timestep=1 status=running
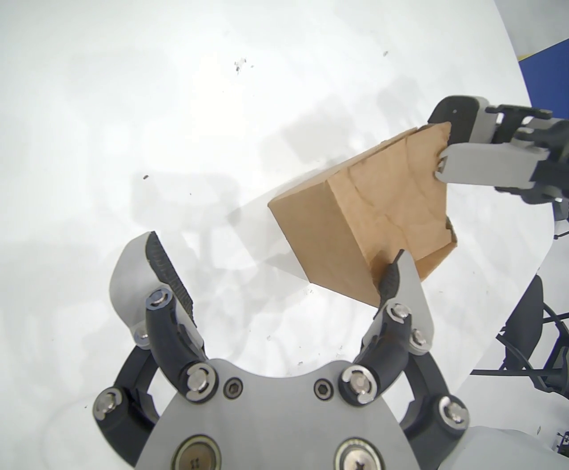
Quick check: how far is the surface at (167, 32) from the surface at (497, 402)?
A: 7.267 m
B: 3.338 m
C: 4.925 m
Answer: B
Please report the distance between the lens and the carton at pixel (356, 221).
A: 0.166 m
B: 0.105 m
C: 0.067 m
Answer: B
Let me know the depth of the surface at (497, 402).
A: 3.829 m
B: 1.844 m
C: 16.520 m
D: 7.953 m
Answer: B
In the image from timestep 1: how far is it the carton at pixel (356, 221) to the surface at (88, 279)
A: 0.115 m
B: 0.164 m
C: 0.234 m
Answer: B
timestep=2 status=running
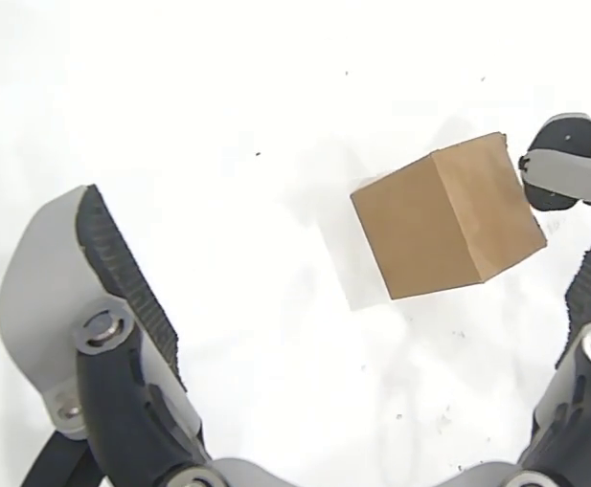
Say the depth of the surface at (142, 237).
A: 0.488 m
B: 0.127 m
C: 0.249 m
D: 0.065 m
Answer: C
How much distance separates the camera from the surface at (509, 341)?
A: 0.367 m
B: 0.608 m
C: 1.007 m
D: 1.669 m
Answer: A
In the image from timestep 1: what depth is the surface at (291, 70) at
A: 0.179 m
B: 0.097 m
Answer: A
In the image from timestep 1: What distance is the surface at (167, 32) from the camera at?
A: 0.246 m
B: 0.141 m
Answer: B
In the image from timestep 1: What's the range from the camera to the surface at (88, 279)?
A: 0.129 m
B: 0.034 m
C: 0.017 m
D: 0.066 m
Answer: A
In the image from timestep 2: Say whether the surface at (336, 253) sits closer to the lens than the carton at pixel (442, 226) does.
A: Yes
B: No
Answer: B
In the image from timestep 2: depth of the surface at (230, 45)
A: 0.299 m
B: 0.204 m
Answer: A
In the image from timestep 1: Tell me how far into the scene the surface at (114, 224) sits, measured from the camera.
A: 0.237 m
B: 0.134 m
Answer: B
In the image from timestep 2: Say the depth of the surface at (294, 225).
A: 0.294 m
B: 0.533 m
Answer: A
